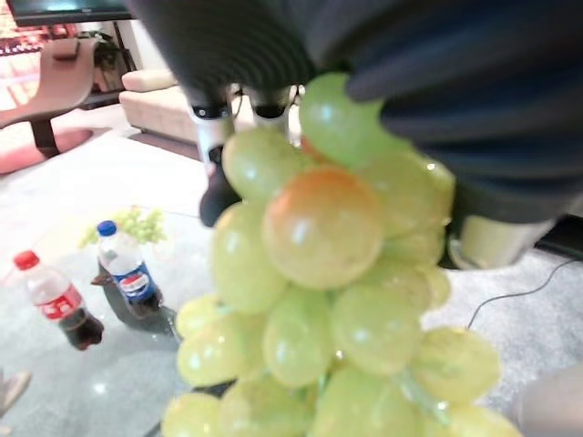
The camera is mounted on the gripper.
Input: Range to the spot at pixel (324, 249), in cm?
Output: From the lens, the spot at pixel (324, 249) is about 6 cm away.
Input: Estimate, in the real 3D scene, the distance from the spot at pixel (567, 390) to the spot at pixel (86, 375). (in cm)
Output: The distance of the spot at pixel (567, 390) from the spot at pixel (86, 375) is about 71 cm.
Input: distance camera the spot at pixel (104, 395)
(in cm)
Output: From the lens, the spot at pixel (104, 395) is about 48 cm away.
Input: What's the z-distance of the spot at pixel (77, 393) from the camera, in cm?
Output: Along the camera's viewing axis, the spot at pixel (77, 393) is 48 cm out.
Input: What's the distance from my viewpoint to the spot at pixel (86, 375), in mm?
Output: From the lens, the spot at pixel (86, 375) is about 503 mm away.
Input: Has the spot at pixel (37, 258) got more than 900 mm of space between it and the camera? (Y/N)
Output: N
